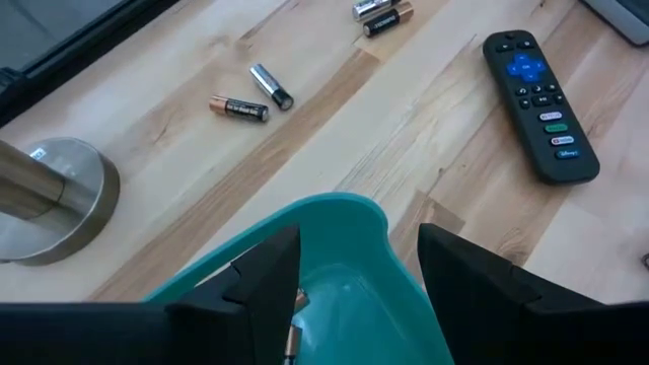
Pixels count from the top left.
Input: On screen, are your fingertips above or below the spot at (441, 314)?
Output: Above
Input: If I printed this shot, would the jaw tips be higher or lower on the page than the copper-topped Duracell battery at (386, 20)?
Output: Lower
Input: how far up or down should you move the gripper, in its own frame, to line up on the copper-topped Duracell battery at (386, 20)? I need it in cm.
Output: 9.5 cm up
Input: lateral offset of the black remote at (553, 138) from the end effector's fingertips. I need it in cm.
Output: 14.5 cm right
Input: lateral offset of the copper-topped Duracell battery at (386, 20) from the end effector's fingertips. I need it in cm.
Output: 4.3 cm right
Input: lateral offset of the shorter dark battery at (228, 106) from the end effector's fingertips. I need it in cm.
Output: 9.2 cm left
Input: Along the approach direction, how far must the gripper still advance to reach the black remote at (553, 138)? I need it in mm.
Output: Approx. 127 mm
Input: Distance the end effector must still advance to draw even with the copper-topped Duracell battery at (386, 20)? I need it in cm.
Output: Approx. 23.5 cm
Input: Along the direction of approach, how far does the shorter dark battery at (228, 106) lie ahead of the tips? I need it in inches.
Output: Approx. 7.0 in
